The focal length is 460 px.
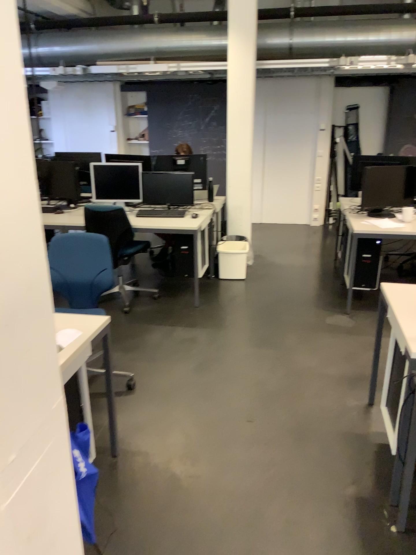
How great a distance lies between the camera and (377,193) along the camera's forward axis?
4.26 m

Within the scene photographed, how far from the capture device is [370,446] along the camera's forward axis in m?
2.31

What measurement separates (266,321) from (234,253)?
1.16 m

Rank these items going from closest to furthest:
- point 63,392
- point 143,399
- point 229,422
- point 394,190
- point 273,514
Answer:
point 63,392, point 273,514, point 229,422, point 143,399, point 394,190

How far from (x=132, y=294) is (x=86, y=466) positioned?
2.62m

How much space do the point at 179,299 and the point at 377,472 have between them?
2.44m

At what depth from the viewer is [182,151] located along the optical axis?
464 cm

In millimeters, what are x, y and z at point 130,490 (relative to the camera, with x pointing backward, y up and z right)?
(-2041, -968, -342)

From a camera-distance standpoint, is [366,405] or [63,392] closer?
[63,392]

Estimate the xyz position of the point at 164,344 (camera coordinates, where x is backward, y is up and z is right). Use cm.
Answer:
(-339, -54, -31)

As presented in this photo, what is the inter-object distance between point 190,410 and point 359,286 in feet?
6.92

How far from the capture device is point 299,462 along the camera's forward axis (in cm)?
220

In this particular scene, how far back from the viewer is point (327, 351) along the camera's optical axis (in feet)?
10.7

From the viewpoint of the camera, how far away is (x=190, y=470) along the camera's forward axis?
84.7 inches

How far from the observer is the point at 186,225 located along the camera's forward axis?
13.3ft

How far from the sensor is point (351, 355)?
3.20 meters

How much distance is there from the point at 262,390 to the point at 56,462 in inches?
68.8

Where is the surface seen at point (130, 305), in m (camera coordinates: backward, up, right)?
(-4.01, -0.30, -0.67)

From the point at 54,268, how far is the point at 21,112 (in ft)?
6.40

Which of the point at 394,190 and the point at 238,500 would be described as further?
the point at 394,190

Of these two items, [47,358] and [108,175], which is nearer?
[47,358]

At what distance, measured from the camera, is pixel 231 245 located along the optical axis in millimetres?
4793

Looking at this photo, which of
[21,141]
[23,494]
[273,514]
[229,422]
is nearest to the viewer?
[21,141]
